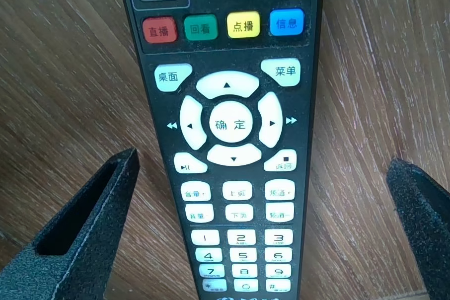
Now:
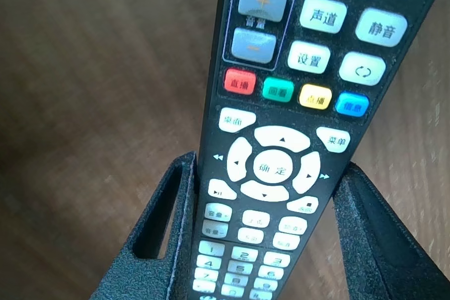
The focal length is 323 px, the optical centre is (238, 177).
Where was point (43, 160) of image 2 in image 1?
[19, 177]
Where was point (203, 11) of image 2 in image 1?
out of view
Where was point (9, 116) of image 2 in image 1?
out of view
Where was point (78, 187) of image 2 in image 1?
[64, 202]
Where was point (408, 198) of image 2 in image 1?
[436, 160]
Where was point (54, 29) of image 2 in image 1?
out of view
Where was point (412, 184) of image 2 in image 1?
[440, 142]
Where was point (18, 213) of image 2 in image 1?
[5, 239]
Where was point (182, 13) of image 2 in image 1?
out of view
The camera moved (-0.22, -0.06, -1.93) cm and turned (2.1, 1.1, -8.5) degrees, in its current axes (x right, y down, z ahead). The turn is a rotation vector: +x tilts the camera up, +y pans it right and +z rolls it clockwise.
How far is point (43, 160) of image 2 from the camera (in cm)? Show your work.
Same point in image 1: (19, 177)
Lens distortion: small
With the camera's turn undone = (19, 177) rotated by (-2.1, -1.1, 8.5) degrees = (12, 156)
Shift in x = 12 - 43 = -31 px
Pixels from centre = 12 - 238 = -226 px
Depth = (focal length · move right - pixels from centre · move ahead) / shift = (323 · (-0.22) - (-226) · (-1.93)) / (-31) = (-71.06 - 436.18) / (-31) = -507.24 / (-31) = 16.4 cm
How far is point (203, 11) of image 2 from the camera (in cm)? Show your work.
Same point in image 1: out of view, so can't triangulate
Depth ≈ 11.6 cm
